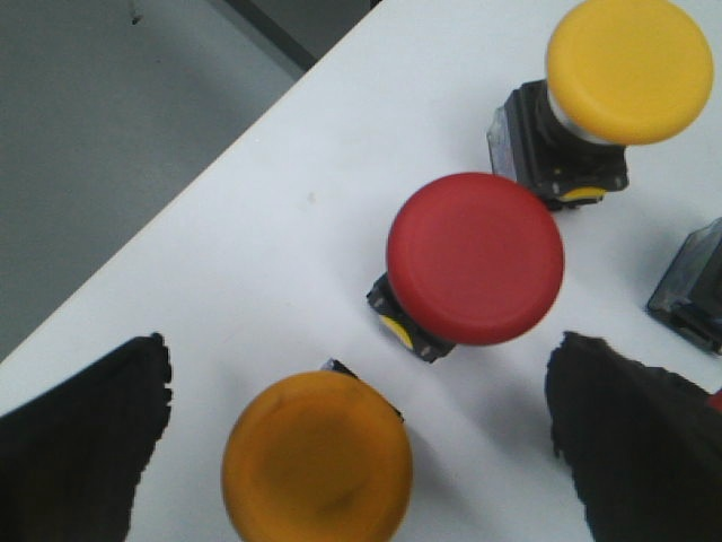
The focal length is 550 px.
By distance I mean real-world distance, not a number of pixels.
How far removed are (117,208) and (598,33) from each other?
954 mm

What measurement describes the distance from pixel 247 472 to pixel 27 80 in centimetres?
112.6

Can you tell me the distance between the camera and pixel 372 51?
21.2 cm

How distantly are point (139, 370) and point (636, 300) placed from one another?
0.537 ft

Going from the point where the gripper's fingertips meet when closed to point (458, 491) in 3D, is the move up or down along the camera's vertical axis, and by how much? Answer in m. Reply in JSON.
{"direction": "down", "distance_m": 0.044}

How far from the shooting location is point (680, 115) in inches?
4.94

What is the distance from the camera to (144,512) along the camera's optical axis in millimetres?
177

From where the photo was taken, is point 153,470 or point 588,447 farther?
point 153,470

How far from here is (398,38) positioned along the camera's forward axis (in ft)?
0.70

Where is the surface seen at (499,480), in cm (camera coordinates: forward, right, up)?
(17.9, 4.4, -7.4)

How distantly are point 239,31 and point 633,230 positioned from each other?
0.97m

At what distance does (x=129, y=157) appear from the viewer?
3.210ft

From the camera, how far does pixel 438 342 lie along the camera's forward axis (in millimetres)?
151

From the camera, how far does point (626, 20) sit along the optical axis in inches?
5.13

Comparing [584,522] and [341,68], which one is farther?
[341,68]

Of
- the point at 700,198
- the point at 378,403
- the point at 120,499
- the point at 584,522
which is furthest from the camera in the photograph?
the point at 700,198

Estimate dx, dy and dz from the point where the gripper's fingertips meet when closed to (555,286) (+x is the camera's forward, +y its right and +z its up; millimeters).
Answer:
(2, 41, 25)

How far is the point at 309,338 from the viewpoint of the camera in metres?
0.19

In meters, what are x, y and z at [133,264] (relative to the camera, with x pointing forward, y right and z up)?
(0.193, -0.079, -0.006)

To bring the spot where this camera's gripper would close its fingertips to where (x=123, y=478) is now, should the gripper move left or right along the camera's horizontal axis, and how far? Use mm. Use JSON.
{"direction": "left", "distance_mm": 40}

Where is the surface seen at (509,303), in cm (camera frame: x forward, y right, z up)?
(11.6, 3.1, -1.1)

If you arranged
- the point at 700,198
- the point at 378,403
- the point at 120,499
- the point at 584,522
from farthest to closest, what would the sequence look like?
the point at 700,198, the point at 584,522, the point at 378,403, the point at 120,499

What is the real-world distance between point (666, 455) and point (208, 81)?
1.03 metres

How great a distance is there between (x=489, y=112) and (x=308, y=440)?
14.3cm

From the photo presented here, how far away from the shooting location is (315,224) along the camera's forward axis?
0.20m

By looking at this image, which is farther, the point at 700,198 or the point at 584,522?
the point at 700,198

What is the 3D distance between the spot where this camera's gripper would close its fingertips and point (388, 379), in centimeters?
7.1
